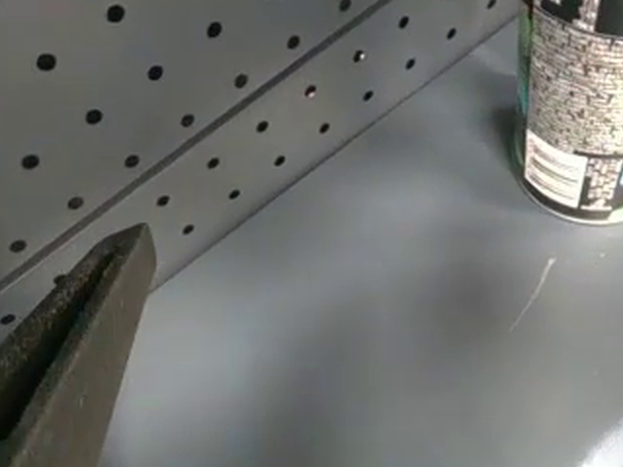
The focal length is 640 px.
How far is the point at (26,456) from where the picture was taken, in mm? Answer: 76 mm.
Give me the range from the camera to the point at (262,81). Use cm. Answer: 24.5 cm.
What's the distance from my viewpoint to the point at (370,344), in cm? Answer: 25.0 cm.
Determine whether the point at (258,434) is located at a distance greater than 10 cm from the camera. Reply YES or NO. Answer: YES.
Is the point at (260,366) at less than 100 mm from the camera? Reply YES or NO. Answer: NO.
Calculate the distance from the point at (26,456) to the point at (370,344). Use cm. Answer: 18.4 cm.
